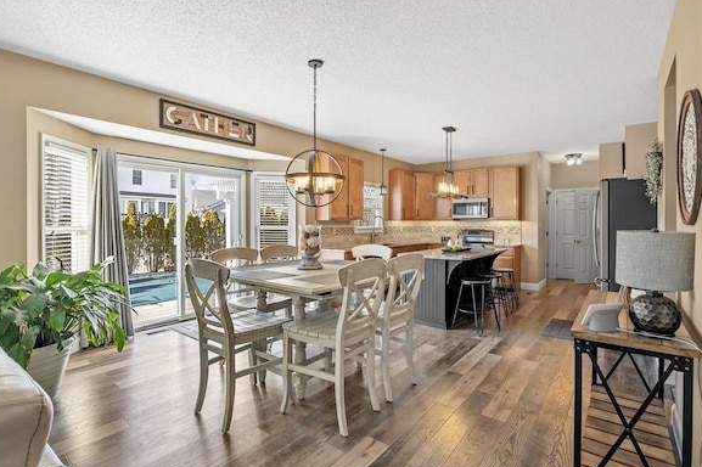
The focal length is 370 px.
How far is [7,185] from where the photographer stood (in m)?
2.74

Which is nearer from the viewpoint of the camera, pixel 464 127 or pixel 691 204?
pixel 691 204

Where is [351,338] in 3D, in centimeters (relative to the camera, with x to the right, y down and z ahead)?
(0, 67, 236)

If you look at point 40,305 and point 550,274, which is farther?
point 550,274

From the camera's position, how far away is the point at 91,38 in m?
2.48

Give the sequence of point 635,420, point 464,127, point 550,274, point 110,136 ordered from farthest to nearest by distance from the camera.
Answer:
point 550,274 > point 464,127 > point 110,136 > point 635,420

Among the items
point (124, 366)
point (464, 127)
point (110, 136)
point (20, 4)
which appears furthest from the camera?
point (464, 127)

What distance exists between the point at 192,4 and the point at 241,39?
0.44m

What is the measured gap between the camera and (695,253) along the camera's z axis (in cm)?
163

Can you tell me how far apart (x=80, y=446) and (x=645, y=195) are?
185 inches

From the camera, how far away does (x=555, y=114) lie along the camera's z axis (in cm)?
429

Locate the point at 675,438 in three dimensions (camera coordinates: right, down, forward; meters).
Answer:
(1.80, 1.13, 2.05)

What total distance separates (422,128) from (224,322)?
3.70 m

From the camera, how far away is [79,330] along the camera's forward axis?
3404mm

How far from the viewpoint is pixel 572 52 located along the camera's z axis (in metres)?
2.69

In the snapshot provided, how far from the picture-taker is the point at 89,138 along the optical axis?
3.80 metres

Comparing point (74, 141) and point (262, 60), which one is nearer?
point (262, 60)

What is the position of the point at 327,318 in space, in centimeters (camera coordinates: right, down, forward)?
(-17, 61, 270)

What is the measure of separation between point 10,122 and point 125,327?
85.9 inches

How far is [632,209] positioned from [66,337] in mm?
4872

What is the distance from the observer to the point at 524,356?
3.40m

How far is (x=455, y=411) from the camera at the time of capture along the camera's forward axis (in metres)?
2.44

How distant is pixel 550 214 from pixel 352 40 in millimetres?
7032
